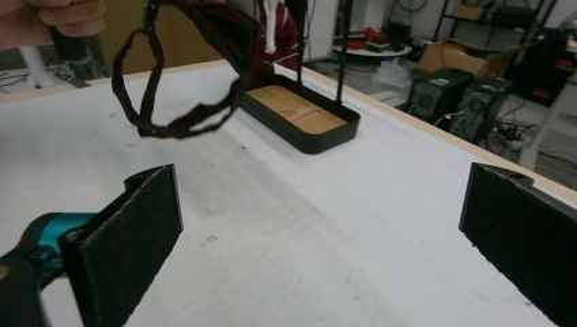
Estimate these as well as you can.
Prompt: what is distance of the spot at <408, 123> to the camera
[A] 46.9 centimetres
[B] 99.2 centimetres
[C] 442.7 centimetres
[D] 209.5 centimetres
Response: A

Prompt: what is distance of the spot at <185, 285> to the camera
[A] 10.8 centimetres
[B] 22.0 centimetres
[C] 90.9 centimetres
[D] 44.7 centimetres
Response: B

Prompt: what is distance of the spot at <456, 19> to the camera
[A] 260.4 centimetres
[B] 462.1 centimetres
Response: A

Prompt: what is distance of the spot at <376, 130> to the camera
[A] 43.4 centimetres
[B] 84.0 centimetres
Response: A

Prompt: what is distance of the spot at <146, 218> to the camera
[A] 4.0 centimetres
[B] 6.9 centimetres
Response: B

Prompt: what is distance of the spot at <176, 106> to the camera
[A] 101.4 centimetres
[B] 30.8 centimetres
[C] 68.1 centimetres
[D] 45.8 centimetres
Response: D

